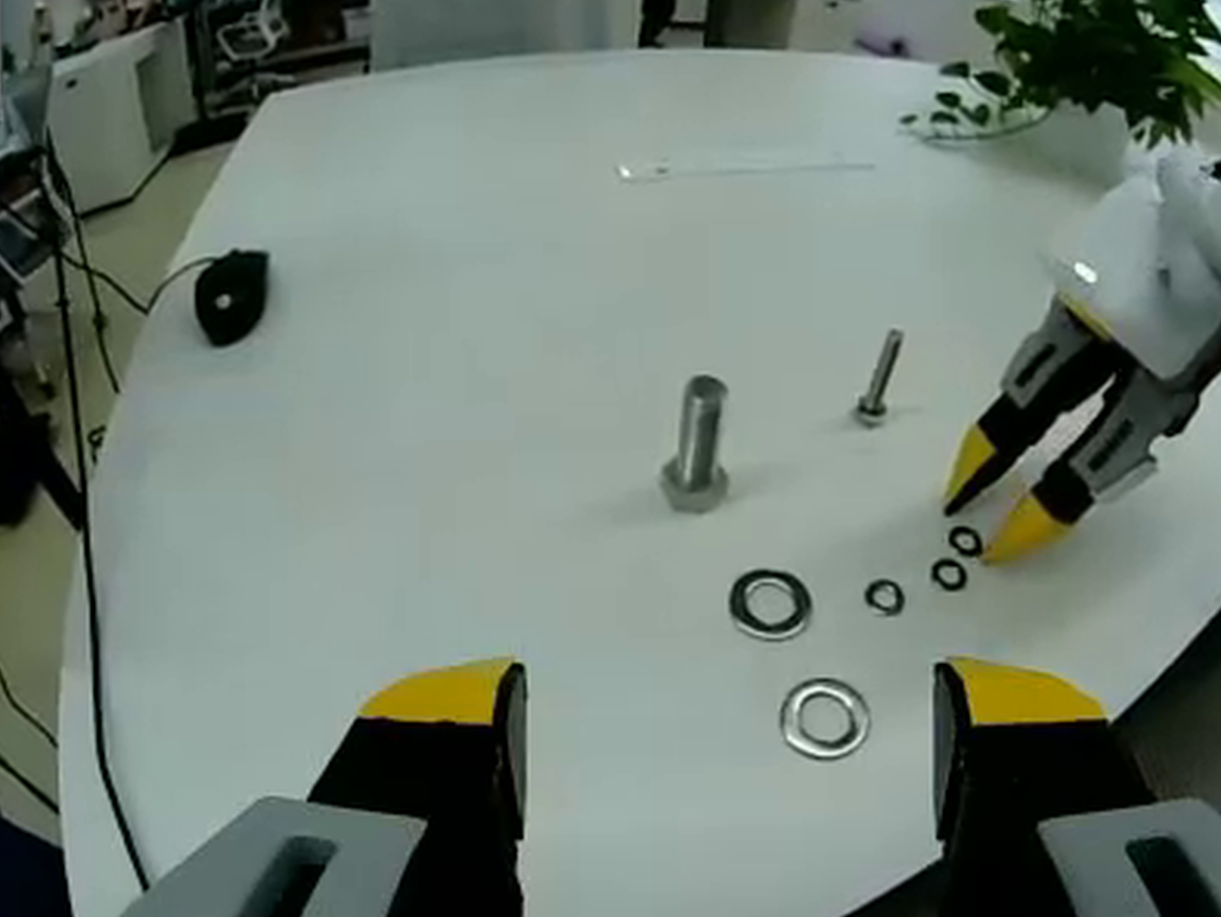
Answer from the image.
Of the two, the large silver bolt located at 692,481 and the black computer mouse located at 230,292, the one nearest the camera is the large silver bolt.
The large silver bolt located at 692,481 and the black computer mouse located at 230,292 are 34.4 cm apart.
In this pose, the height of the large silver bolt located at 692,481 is 6.6 cm.
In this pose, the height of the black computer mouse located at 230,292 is 3.4 cm.
